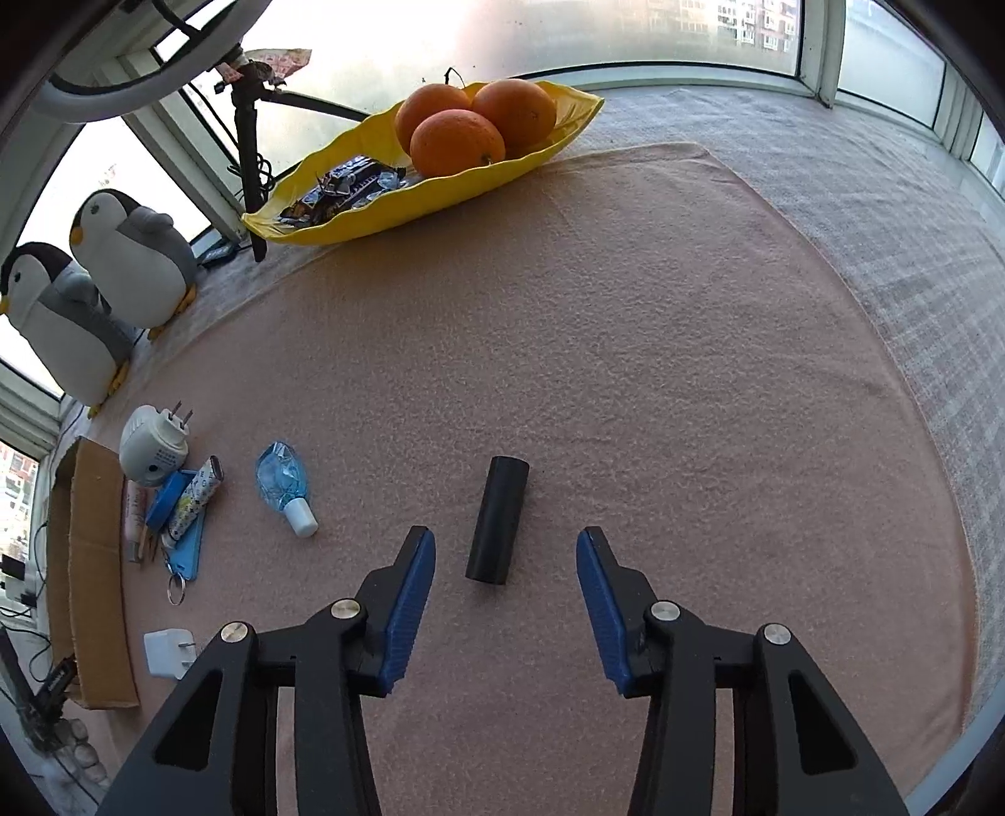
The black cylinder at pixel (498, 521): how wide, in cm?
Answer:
1.7 cm
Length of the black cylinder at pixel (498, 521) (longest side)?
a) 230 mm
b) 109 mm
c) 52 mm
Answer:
c
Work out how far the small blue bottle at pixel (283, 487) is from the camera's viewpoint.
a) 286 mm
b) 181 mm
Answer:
b
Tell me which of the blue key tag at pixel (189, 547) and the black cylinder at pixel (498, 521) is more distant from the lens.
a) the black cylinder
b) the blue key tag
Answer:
b
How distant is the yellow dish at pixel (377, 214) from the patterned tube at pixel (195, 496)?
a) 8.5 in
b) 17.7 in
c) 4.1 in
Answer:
a
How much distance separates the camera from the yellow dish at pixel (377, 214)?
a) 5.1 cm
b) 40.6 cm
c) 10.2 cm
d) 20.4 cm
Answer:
d
